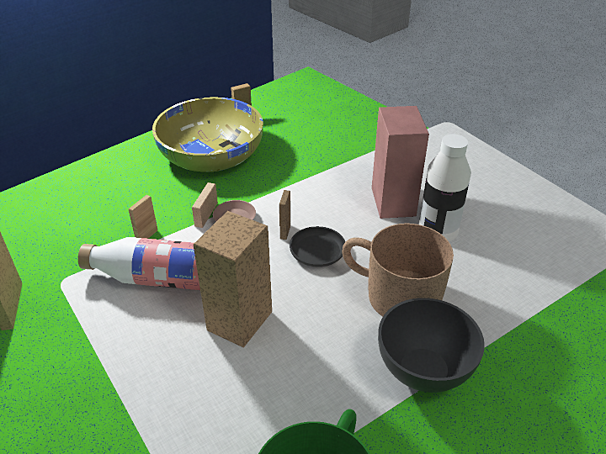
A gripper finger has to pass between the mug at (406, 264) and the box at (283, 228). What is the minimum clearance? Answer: Around 9.2cm
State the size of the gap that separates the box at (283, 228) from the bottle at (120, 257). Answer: Around 7.8cm
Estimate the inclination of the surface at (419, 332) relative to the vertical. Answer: Around 38°
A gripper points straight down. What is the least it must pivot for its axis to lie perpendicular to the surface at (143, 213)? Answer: Around 90°
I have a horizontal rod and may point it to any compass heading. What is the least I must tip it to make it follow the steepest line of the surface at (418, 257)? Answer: Around 87°
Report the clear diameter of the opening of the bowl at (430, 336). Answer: Around 9.7cm
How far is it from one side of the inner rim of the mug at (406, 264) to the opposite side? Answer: Around 8.7cm
